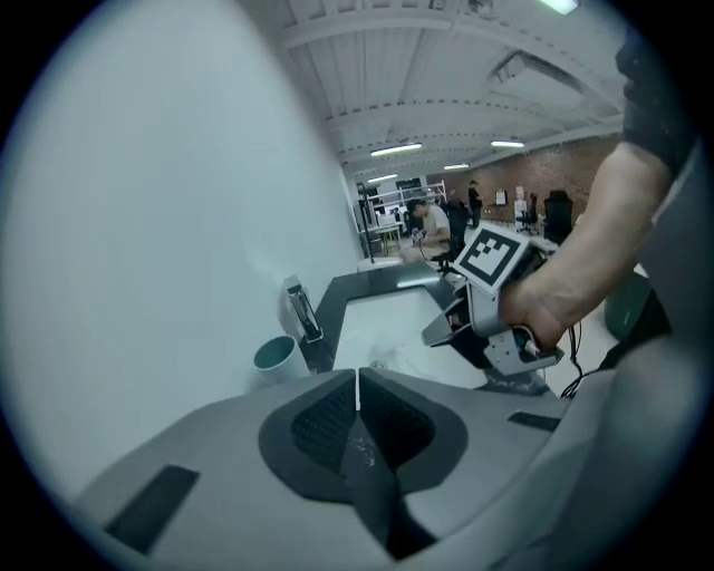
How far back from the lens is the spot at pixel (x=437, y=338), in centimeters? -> Around 21.2 cm
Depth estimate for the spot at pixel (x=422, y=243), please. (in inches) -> Around 100.3 in
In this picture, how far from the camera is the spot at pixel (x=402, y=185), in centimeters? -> Around 586.6 cm
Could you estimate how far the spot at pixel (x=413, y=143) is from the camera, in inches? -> Around 153.0 in
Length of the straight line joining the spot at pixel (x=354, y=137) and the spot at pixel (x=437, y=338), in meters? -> Around 4.972 m
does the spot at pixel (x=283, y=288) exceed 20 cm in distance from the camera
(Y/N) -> Y
